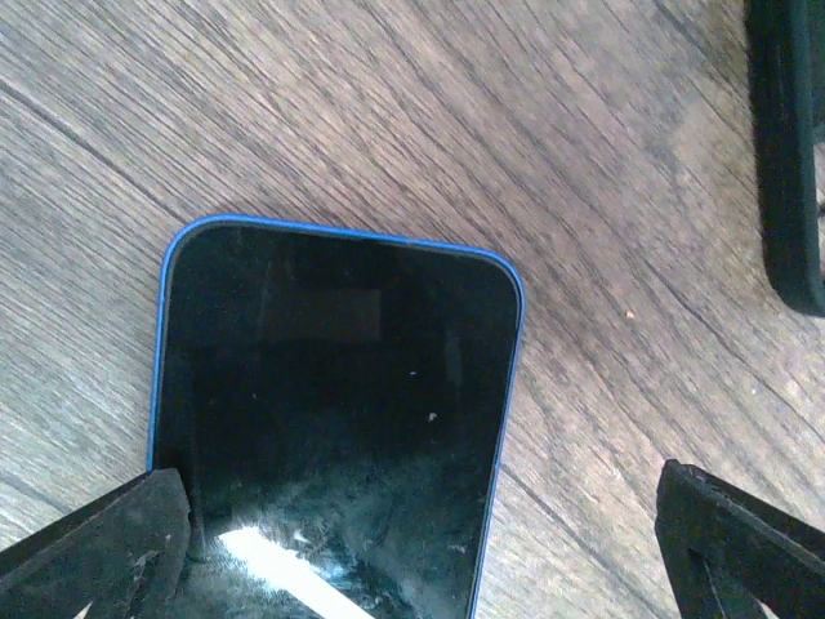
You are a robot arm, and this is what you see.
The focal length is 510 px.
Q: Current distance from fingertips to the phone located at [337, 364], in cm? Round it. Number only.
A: 3
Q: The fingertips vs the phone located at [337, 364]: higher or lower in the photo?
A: lower
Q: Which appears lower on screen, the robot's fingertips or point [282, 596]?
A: point [282, 596]
